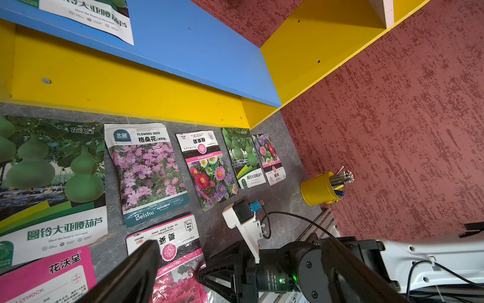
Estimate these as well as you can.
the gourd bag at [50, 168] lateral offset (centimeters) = 25.5 to the left
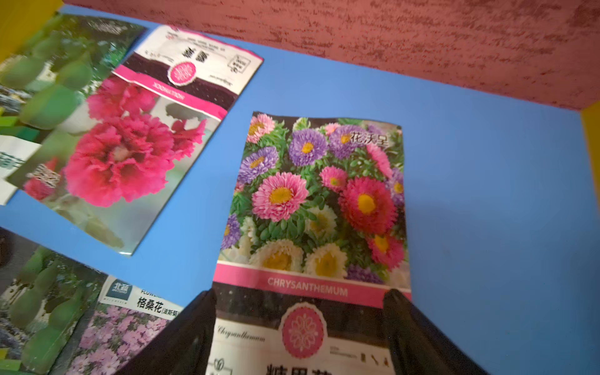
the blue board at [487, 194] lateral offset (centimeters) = 12.2 to the right
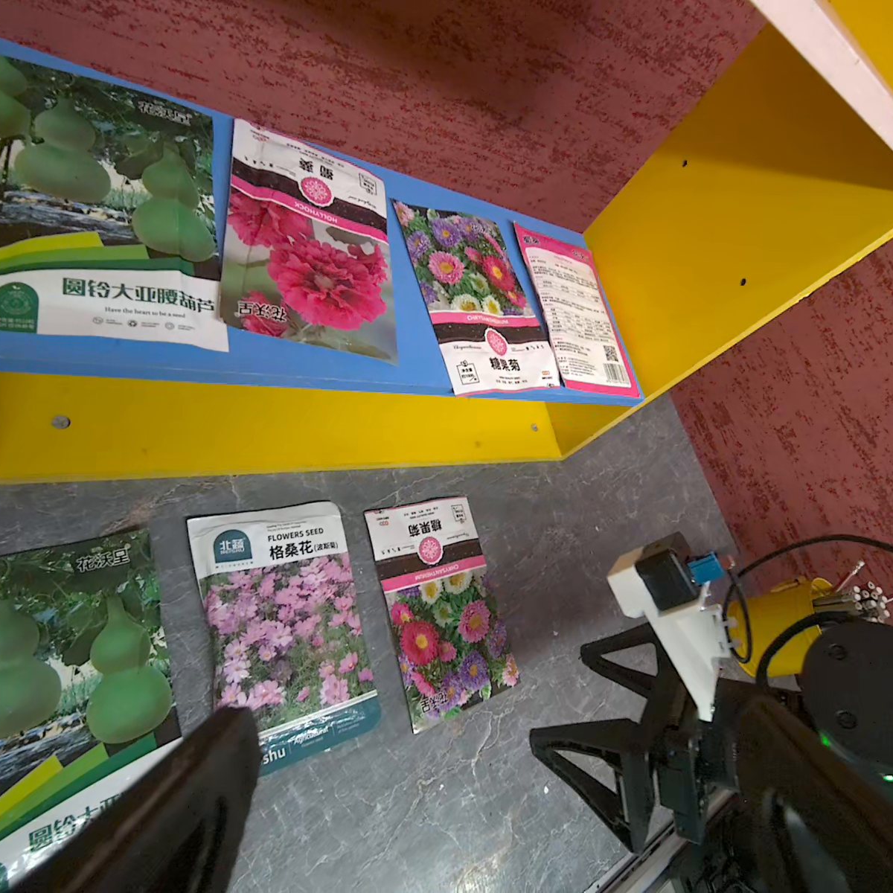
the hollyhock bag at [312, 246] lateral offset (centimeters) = 12.6 to the left
